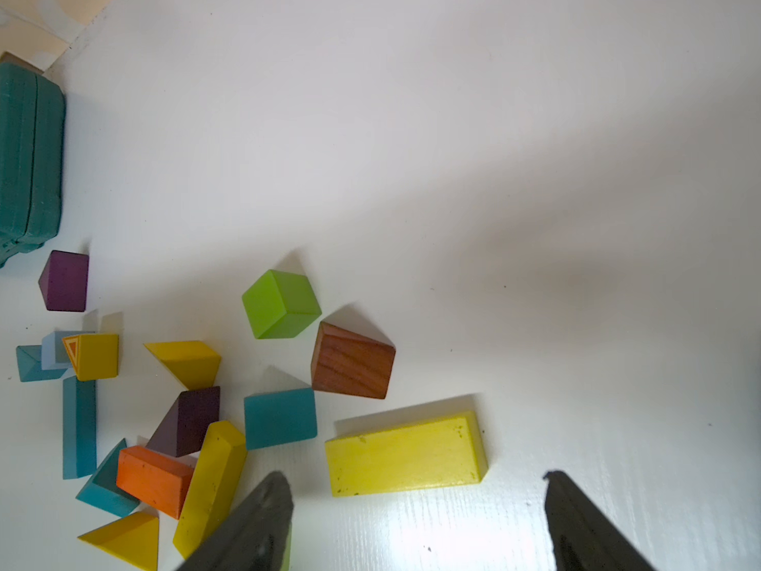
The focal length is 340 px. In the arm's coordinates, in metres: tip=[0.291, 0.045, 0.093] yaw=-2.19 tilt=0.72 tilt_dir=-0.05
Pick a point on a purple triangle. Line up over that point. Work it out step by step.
Purple triangle: pixel (176, 439)
Spot straight below the gripper: (486, 426)
Error right in the picture ≈ -0.214 m
Error up in the picture ≈ -0.026 m
Picture right, in the arm's axes = (cos(yaw), sin(yaw)) = (cos(-2.19), sin(-2.19)) = (-0.580, -0.814)
Picture up, in the arm's axes = (-sin(yaw), cos(yaw)) = (0.814, -0.580)
Move = error right · picture right + error up · picture up = -0.214 · (-0.580, -0.814) + (-0.026) · (0.814, -0.580) = (0.103, 0.189) m
Goal = tip + move = (0.291, 0.045) + (0.103, 0.189) = (0.394, 0.234) m
Length of the move = √(0.103² + 0.189²) = 0.215 m
Lined up before moving (within 0.02 m)? 0.215 ≥ 0.02, so no
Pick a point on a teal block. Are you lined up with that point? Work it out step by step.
Teal block: pixel (279, 415)
Spot straight below the gripper: (486, 426)
Error right in the picture ≈ -0.126 m
Error up in the picture ≈ -0.004 m
Picture right, in the arm's axes = (cos(yaw), sin(yaw)) = (cos(-2.19), sin(-2.19)) = (-0.580, -0.814)
Picture up, in the arm's axes = (-sin(yaw), cos(yaw)) = (0.814, -0.580)
Move = error right · picture right + error up · picture up = -0.126 · (-0.580, -0.814) + (-0.004) · (0.814, -0.580) = (0.070, 0.105) m
Goal = tip + move = (0.291, 0.045) + (0.070, 0.105) = (0.361, 0.150) m
Length of the move = √(0.070² + 0.105²) = 0.126 m
Lined up (within 0.02 m)? 0.126 ≥ 0.02, so no
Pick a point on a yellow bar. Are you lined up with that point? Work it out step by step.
Yellow bar: pixel (429, 454)
Spot straight below the gripper: (486, 426)
Error right in the picture ≈ -0.025 m
Error up in the picture ≈ -0.013 m
Picture right, in the arm's axes = (cos(yaw), sin(yaw)) = (cos(-2.19), sin(-2.19)) = (-0.580, -0.814)
Picture up, in the arm's axes = (-sin(yaw), cos(yaw)) = (0.814, -0.580)
Move = error right · picture right + error up · picture up = -0.025 · (-0.580, -0.814) + (-0.013) · (0.814, -0.580) = (0.004, 0.028) m
Goal = tip + move = (0.291, 0.045) + (0.004, 0.028) = (0.295, 0.073) m
Length of the move = √(0.004² + 0.028²) = 0.028 m
Lined up (within 0.02 m)? 0.028 ≥ 0.02, so no
